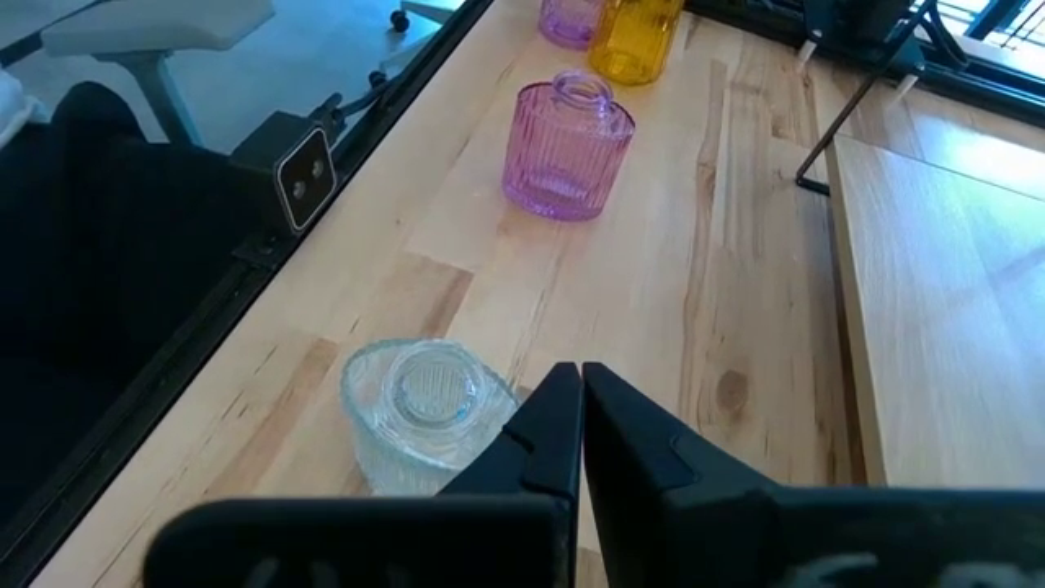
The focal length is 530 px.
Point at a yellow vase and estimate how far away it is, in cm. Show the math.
Location: (629, 49)
Endpoints: (598, 25), (668, 46)
Size in pixels = √((668 - 598)² + (46 - 25)²) = 73 px
Physical size ≈ 6.1 cm
Distance from the camera = focal length × physical size / size in pixels = 530 × 6.1 / 73 = 44.3 cm
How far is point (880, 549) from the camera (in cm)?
3.5
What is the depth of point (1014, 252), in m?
0.335
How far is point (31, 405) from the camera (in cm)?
37.5
